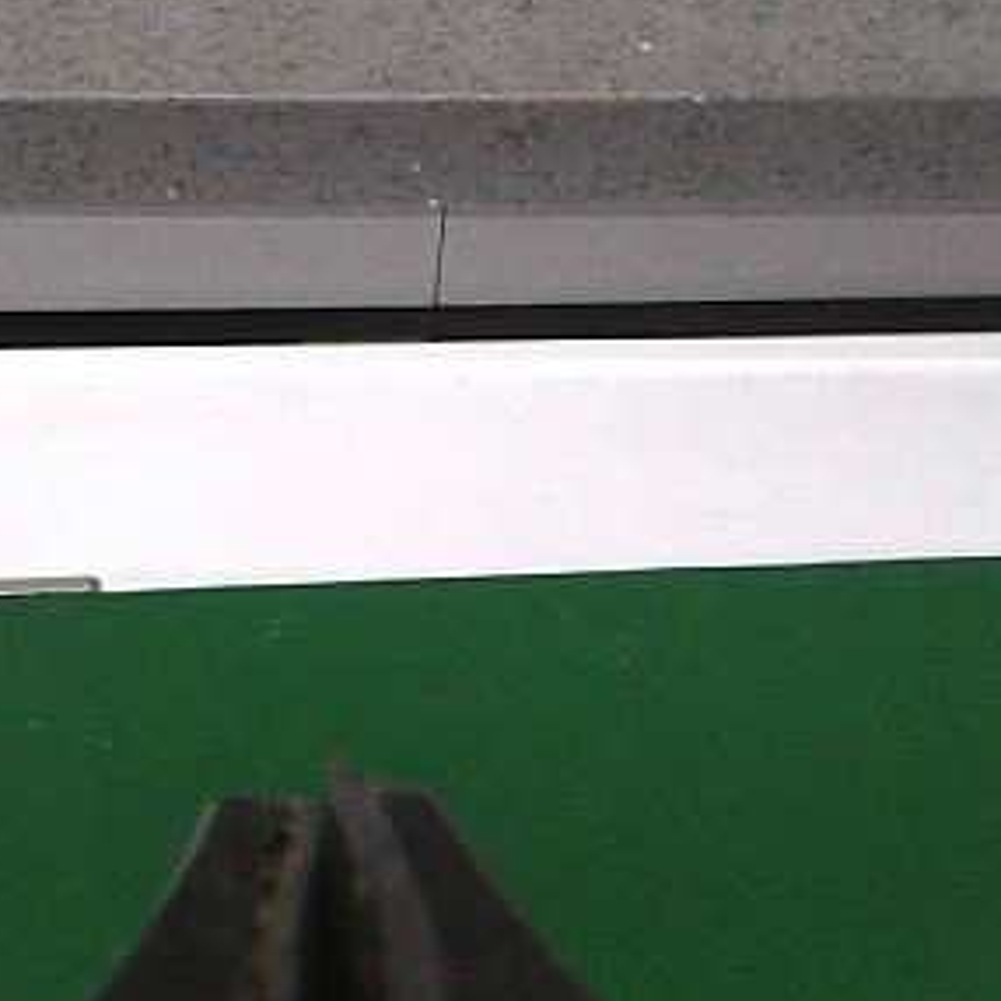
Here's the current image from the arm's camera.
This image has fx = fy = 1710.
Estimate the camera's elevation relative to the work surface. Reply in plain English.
The camera is 36 cm above the work surface.
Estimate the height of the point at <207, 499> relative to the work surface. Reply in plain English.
Measured up from the work surface, the point at <207, 499> is at 0 cm.
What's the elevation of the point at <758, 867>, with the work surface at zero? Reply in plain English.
The point at <758, 867> is 7 cm above the work surface.
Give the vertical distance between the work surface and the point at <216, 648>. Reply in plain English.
The point at <216, 648> is 7 cm above the work surface.
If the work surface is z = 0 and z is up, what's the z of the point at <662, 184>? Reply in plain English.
Relative to the work surface, the height of the point at <662, 184> is 6 cm.
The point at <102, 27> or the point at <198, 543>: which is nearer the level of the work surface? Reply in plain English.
Of the point at <102, 27> and the point at <198, 543>, the point at <198, 543> is lower.
